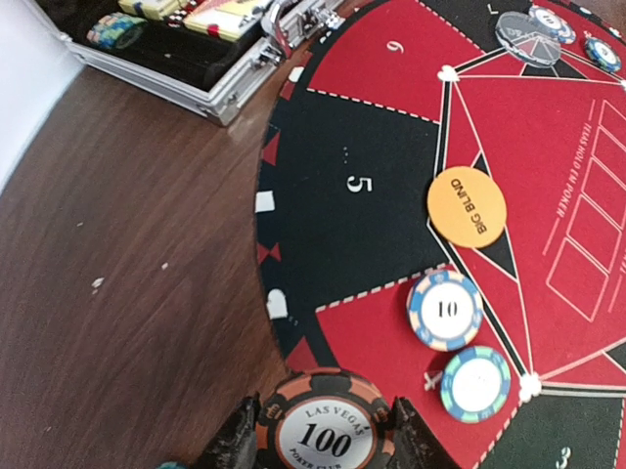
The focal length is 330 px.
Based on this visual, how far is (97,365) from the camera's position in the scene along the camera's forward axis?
16.9 cm

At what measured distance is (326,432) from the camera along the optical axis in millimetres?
79

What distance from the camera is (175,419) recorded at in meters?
0.161

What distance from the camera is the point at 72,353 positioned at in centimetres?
17.2

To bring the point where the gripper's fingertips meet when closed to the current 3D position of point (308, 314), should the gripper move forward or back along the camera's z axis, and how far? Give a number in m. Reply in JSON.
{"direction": "forward", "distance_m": 0.076}

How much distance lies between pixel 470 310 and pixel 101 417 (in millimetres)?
235

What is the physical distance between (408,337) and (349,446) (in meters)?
0.092

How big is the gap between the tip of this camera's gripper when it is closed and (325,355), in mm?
70

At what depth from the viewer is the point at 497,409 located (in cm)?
14.1

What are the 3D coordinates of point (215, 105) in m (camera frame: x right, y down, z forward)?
(-0.062, -0.082, 0.175)

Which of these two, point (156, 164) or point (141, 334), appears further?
point (156, 164)

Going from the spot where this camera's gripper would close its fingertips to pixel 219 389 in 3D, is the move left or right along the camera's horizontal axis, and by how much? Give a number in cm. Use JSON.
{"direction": "left", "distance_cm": 5.8}

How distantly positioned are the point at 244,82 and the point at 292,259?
0.115 m

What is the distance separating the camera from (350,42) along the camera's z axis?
20.8 centimetres

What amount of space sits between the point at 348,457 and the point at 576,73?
1.037ft

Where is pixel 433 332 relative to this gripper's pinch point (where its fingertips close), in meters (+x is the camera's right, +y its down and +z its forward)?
(0.054, -0.009, 0.060)

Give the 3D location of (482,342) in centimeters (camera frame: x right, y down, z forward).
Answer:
(8.7, 5.3, 16.0)

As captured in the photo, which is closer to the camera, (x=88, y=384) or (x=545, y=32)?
(x=88, y=384)

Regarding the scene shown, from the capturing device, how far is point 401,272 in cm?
17.1

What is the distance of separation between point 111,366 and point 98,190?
0.402 ft

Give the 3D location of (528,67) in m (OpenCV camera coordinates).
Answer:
(0.162, -0.139, 0.198)

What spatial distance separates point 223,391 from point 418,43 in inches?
10.42

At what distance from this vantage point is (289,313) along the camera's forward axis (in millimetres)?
169

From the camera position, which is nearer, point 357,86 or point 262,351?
point 262,351

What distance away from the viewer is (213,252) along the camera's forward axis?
181 mm
